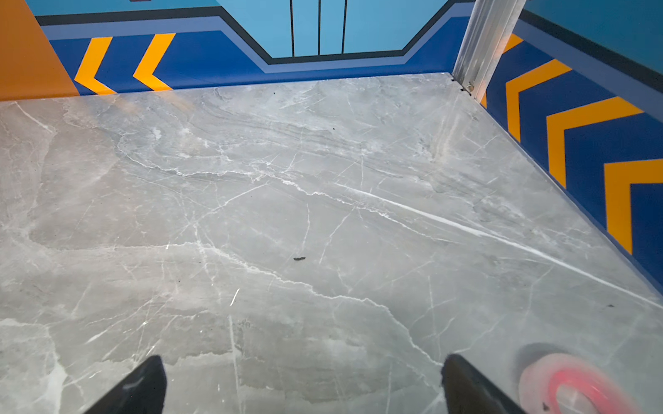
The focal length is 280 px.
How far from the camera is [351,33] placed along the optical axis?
400 mm

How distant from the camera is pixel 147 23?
1.143 ft

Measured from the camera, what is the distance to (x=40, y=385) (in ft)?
0.458

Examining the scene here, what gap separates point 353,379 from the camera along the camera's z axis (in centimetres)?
15.5

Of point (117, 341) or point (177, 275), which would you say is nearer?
point (117, 341)

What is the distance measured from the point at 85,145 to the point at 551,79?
1.703ft

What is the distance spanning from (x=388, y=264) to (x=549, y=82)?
29.7cm

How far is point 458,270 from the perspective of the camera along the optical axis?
204 millimetres

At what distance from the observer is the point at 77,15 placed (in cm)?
32.9

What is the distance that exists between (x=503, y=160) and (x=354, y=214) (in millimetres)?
163

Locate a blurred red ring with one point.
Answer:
[557,384]

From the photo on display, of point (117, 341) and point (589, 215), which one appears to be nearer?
point (117, 341)

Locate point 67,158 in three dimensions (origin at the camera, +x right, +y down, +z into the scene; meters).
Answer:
(-0.274, -0.047, 0.267)

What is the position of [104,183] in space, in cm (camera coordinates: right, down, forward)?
(-21.5, -2.1, 24.6)

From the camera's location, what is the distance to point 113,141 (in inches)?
11.31

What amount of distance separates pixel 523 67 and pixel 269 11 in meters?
0.326

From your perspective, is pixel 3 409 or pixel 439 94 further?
pixel 439 94

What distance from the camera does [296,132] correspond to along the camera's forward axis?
30.9cm
